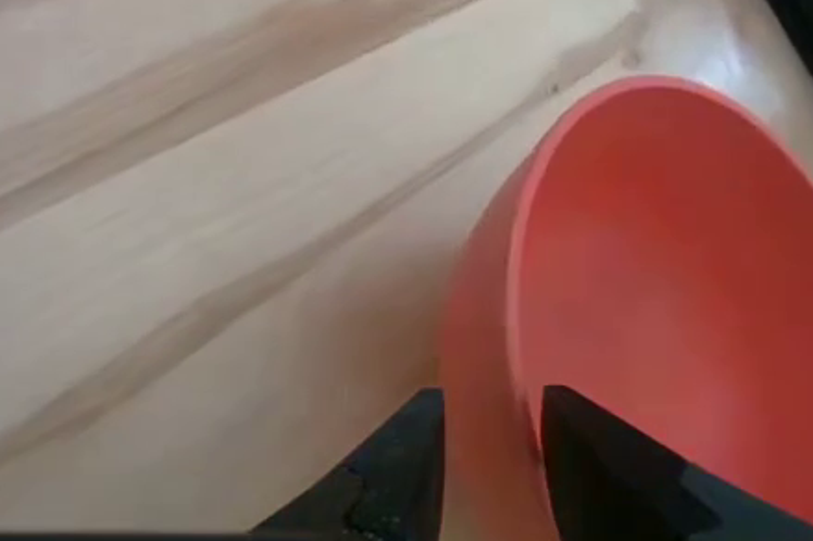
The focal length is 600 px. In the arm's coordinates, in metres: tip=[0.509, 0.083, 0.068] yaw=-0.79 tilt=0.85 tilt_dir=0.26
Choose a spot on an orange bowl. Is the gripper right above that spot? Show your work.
Orange bowl: pixel (662, 286)
Going straight down, the gripper lands at: (486, 413)
Gap right in the picture ~ 0.094 m
Gap up in the picture ~ 0.056 m
Picture right, in the arm's axes = (cos(yaw), sin(yaw)) = (cos(-0.79), sin(-0.79)) = (0.704, -0.710)
Picture up, in the arm's axes = (-sin(yaw), cos(yaw)) = (0.710, 0.704)
Move = gap right * picture right + gap up * picture up = 0.094 * (0.704, -0.710) + 0.056 * (0.710, 0.704) = (0.106, -0.027) m
Goal = tip + move = (0.509, 0.083) + (0.106, -0.027) = (0.615, 0.056) m
Length of the move = sqrt(0.106**2 + (-0.027)**2) = 0.109 m
Lined up (within 0.02 m)? 0.109 >= 0.02, so no
